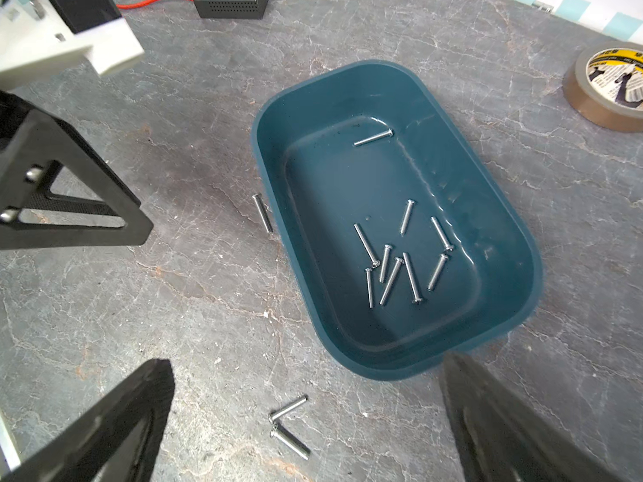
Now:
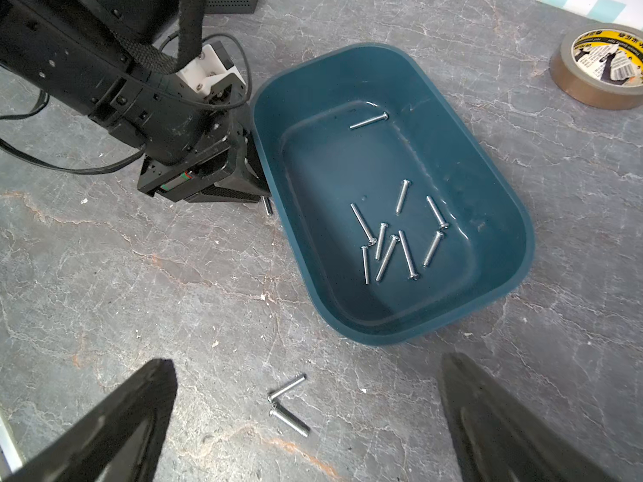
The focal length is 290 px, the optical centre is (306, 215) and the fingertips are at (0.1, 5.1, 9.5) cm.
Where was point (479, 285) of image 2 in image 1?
[484, 312]
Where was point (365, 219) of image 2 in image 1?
[369, 239]
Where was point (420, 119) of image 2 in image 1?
[425, 138]
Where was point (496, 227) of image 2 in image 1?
[503, 252]
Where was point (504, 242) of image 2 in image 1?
[510, 268]
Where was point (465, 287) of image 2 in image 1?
[470, 314]
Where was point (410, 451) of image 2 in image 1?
[410, 478]
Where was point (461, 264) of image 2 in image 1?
[467, 289]
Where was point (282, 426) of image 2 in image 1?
[283, 447]
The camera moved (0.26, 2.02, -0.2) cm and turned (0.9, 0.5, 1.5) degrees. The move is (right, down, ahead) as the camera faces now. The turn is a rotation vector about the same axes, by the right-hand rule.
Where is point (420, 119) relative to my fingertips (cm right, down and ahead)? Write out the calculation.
In image 1: (425, 138)
Lens distortion: small, but non-square pixels can throw off triangulation
Estimated depth ≈ 28.3 cm
Right of the camera ≈ 11.1 cm
Down from the camera ≈ -8.7 cm
Offset = (right, down, depth) - fingertips = (11.1, -8.7, 28.3) - (0.1, 5.1, 9.5) = (11.0, -13.8, 18.8) cm
Between the fingers? no
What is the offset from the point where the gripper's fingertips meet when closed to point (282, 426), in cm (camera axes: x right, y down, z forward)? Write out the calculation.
In image 1: (283, 447)
Lens distortion: small
Corrected for the turn = (283, 447) rotated by (-0.9, -0.5, -1.5) degrees = (286, 455)
Parallax in y = 455 - 426 = 29 px
Pixels from centre = 455 - 215 = 240 px
Depth = (focal length · move down - pixels from centre · move ahead) / parallax = (290 · 2.02 - 240 · (-0.2)) / 29 = (585.8 - (-48)) / 29 = 633.8 / 29 = 21.9 cm
Right of the camera ≈ -1.8 cm
Down from the camera ≈ 14.9 cm
Offset = (right, down, depth) - fingertips = (-1.8, 14.9, 21.9) - (0.1, 5.1, 9.5) = (-1.9, 9.8, 12.4) cm
Between the fingers? no
